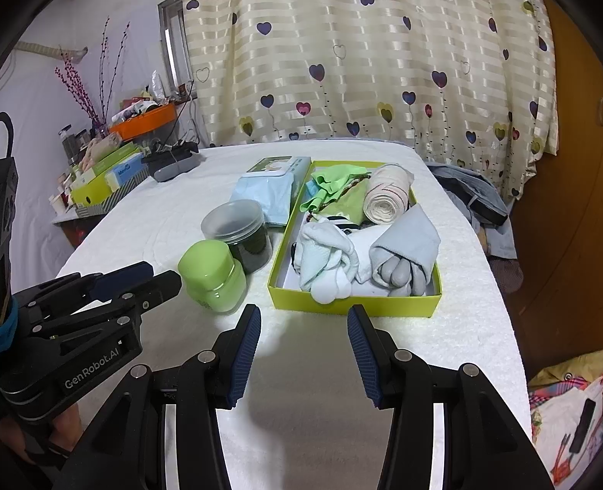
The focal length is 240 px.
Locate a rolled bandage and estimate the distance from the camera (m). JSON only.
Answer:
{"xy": [386, 198], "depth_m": 0.220}

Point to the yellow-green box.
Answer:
(353, 302)

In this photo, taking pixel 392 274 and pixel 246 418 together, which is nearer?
pixel 246 418

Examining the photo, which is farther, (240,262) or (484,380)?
(240,262)

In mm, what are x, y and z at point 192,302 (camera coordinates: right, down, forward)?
(-119, 62, 234)

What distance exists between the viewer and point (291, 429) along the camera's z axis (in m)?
0.133

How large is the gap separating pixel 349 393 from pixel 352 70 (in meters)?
0.786

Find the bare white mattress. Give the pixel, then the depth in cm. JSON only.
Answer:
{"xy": [149, 232], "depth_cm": 35.7}

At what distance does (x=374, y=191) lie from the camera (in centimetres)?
22.5

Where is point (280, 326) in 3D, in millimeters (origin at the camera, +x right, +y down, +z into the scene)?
(-19, 73, 204)

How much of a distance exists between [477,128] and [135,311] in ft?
3.246

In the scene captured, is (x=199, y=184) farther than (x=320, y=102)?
No

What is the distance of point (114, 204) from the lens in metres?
0.522

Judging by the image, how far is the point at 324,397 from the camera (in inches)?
5.94

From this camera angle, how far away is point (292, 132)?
75.0 cm

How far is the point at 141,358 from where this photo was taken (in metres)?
0.180

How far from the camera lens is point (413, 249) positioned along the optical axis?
0.185m

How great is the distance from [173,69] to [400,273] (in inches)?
43.58

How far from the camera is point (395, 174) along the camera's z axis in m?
0.238

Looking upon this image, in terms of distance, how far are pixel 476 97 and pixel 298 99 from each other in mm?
634
